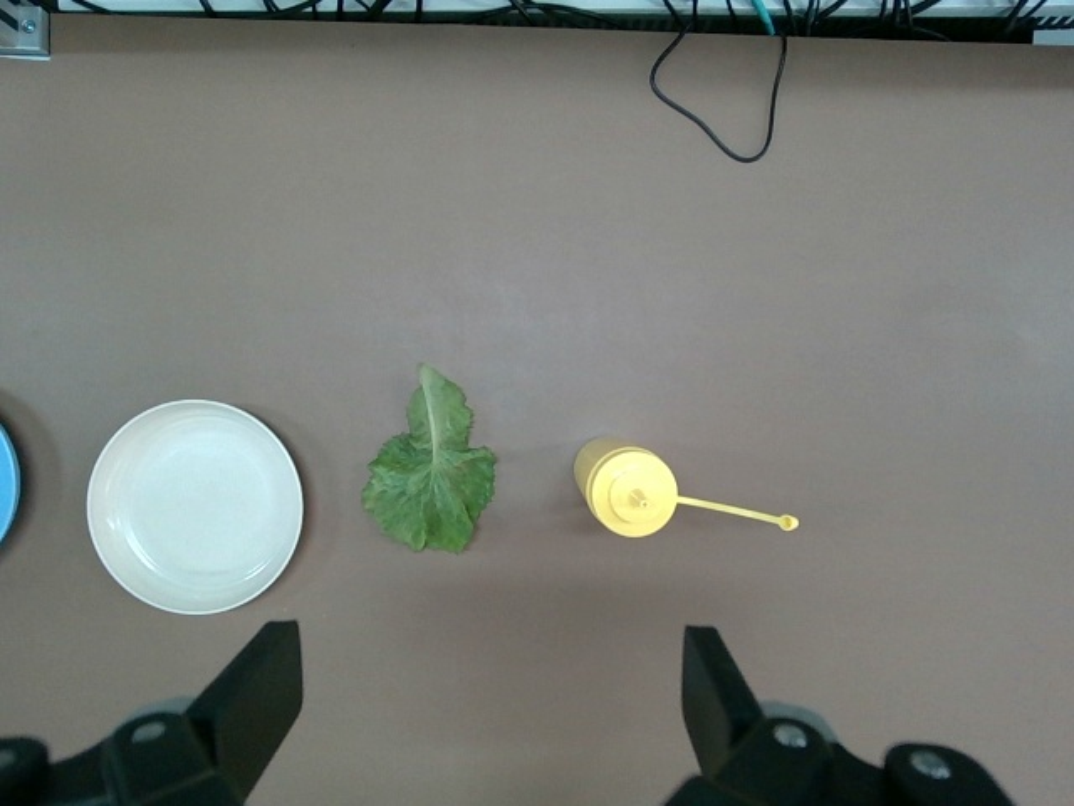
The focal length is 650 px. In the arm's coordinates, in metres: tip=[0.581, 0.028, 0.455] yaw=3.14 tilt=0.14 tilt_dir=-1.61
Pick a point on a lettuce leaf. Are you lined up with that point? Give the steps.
Lettuce leaf: at (430, 487)
Where the gripper would land: (523, 479)
Gap right in the picture ≈ -0.086 m
Gap up in the picture ≈ -0.004 m
Picture right, in the arm's axes = (cos(yaw), sin(yaw)) = (cos(3.14), sin(3.14)) = (-1.000, 0.002)
Picture up, in the arm's axes = (-sin(yaw), cos(yaw)) = (-0.002, -1.000)
Move = gap right × picture right + gap up × picture up = -0.086 × (-1.000, 0.002) + (-0.004) × (-0.002, -1.000) = (0.086, 0.004) m
New position = tip + move = (0.581, 0.028) + (0.086, 0.004) = (0.667, 0.032) m
Distance to move = √(0.086² + 0.004²) = 0.086 m
Lined up (within 0.02 m)? 0.086 ≥ 0.02, so no
